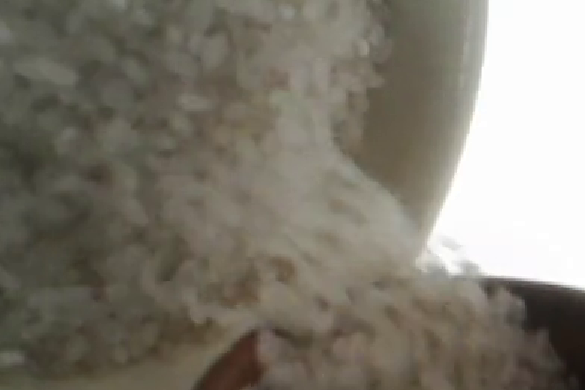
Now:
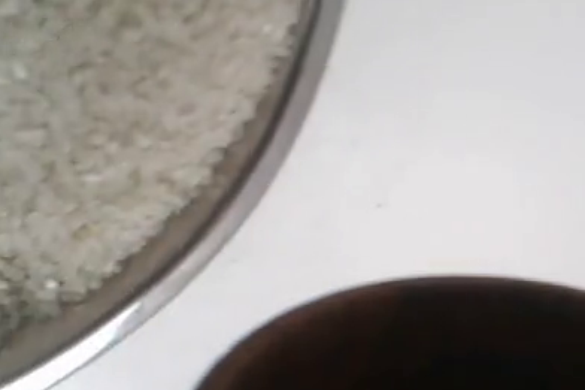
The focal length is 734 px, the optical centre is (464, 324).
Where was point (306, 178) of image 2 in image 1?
out of view
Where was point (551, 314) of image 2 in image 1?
moved
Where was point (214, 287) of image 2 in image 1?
out of view
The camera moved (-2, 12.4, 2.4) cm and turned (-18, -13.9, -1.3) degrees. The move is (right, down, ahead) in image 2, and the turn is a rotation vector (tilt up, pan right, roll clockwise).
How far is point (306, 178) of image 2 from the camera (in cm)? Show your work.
Match in image 1: out of view, so can't triangulate
Estimated depth ≈ 24.2 cm
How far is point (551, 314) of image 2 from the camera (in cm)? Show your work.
Match in image 1: it moved, so can't triangulate
Estimated depth ≈ 11.6 cm
